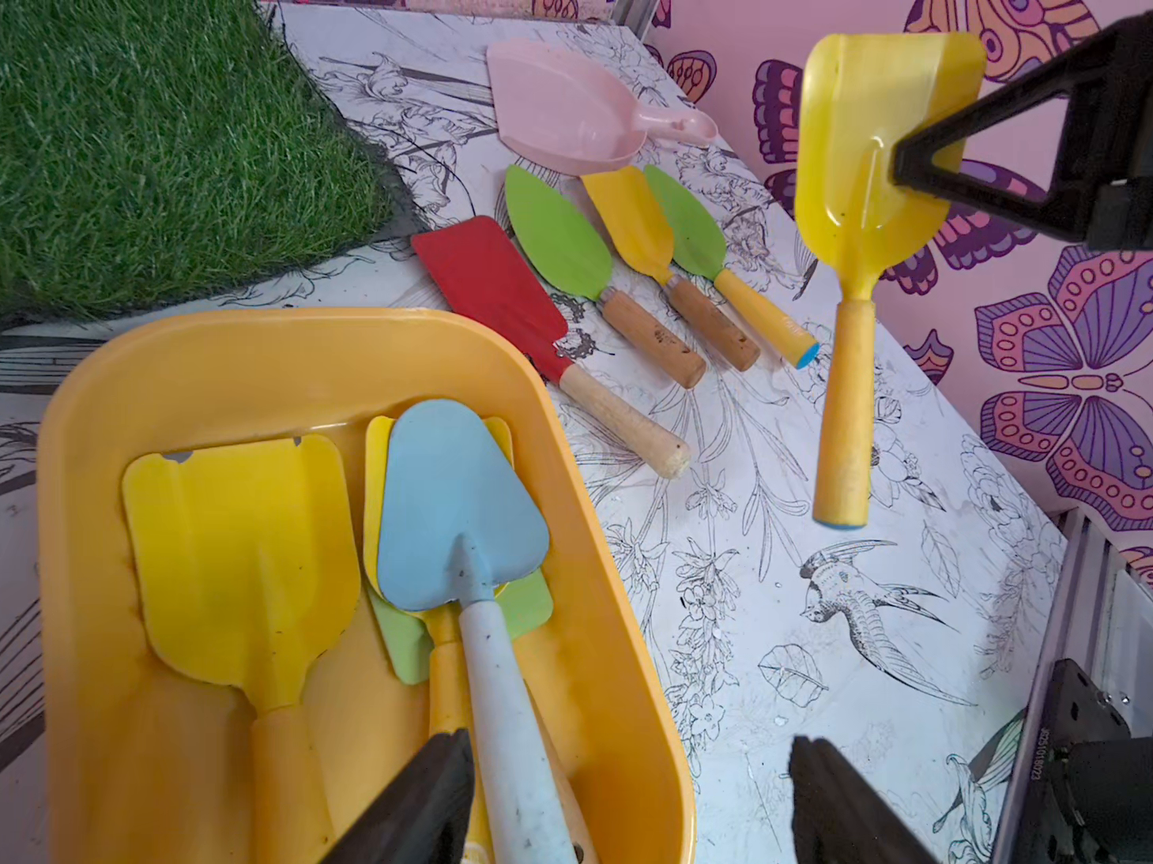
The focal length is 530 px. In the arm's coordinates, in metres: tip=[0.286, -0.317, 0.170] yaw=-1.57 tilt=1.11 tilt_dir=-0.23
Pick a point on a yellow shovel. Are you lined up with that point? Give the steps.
Yellow shovel: at (845, 425)
Where the gripper would land if it went straight down: (498, 800)
Error right in the picture ≈ 0.124 m
Error up in the picture ≈ 0.138 m
Picture right, in the arm's axes = (cos(yaw), sin(yaw)) = (cos(-1.57), sin(-1.57)) = (0.001, -1.000)
Picture up, in the arm's axes = (-sin(yaw), cos(yaw)) = (1.000, 0.001)
Move = error right × picture right + error up × picture up = 0.124 × (0.001, -1.000) + 0.138 × (1.000, 0.001) = (0.138, -0.124) m
Goal = tip + move = (0.286, -0.317) + (0.138, -0.124) = (0.424, -0.441) m
Distance to move = √(0.138² + (-0.124)²) = 0.186 m
Lined up (within 0.02 m)? 0.186 ≥ 0.02, so no
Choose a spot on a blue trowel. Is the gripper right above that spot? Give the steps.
Blue trowel: at (460, 509)
Where the gripper would land if it went straight down: (498, 800)
Error right in the picture ≈ -0.027 m
Error up in the picture ≈ 0.105 m
Picture right, in the arm's axes = (cos(yaw), sin(yaw)) = (cos(-1.57), sin(-1.57)) = (0.001, -1.000)
Picture up, in the arm's axes = (-sin(yaw), cos(yaw)) = (1.000, 0.001)
Move = error right × picture right + error up × picture up = -0.027 × (0.001, -1.000) + 0.105 × (1.000, 0.001) = (0.105, 0.027) m
Goal = tip + move = (0.286, -0.317) + (0.105, 0.027) = (0.391, -0.290) m
Distance to move = √(0.105² + 0.027²) = 0.108 m
Lined up (within 0.02 m)? 0.108 ≥ 0.02, so no
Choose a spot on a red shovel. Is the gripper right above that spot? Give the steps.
Red shovel: at (489, 279)
Where the gripper would land if it went straight down: (498, 800)
Error right in the picture ≈ -0.036 m
Error up in the picture ≈ 0.255 m
Picture right, in the arm's axes = (cos(yaw), sin(yaw)) = (cos(-1.57), sin(-1.57)) = (0.001, -1.000)
Picture up, in the arm's axes = (-sin(yaw), cos(yaw)) = (1.000, 0.001)
Move = error right × picture right + error up × picture up = -0.036 × (0.001, -1.000) + 0.255 × (1.000, 0.001) = (0.255, 0.036) m
Goal = tip + move = (0.286, -0.317) + (0.255, 0.036) = (0.541, -0.281) m
Distance to move = √(0.255² + 0.036²) = 0.258 m
Lined up (within 0.02 m)? 0.258 ≥ 0.02, so no
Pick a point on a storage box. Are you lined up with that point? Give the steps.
Storage box: at (246, 362)
Where the gripper would land if it went straight down: (498, 800)
Error right in the picture ≈ -0.117 m
Error up in the picture ≈ 0.134 m
Picture right, in the arm's axes = (cos(yaw), sin(yaw)) = (cos(-1.57), sin(-1.57)) = (0.001, -1.000)
Picture up, in the arm's axes = (-sin(yaw), cos(yaw)) = (1.000, 0.001)
Move = error right × picture right + error up × picture up = -0.117 × (0.001, -1.000) + 0.134 × (1.000, 0.001) = (0.134, 0.117) m
Goal = tip + move = (0.286, -0.317) + (0.134, 0.117) = (0.420, -0.200) m
Distance to move = √(0.134² + 0.117²) = 0.178 m
Lined up (within 0.02 m)? 0.178 ≥ 0.02, so no
